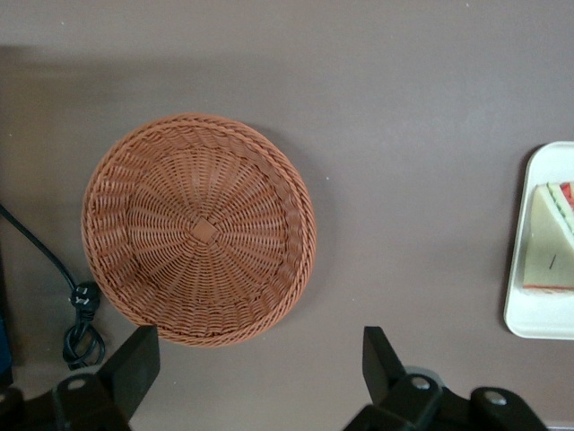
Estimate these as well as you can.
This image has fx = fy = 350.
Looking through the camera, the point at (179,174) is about 45.2 centimeters away.
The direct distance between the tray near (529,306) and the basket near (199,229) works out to 46.6 centimeters.
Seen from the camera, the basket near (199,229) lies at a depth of 46.4 centimeters.
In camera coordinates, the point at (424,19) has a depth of 41.9 centimeters.
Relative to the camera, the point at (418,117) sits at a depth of 44.0 centimeters.
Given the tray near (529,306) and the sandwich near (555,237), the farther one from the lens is the tray.
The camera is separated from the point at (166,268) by 47.8 centimeters.
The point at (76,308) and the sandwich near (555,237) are 62.9 centimeters apart.
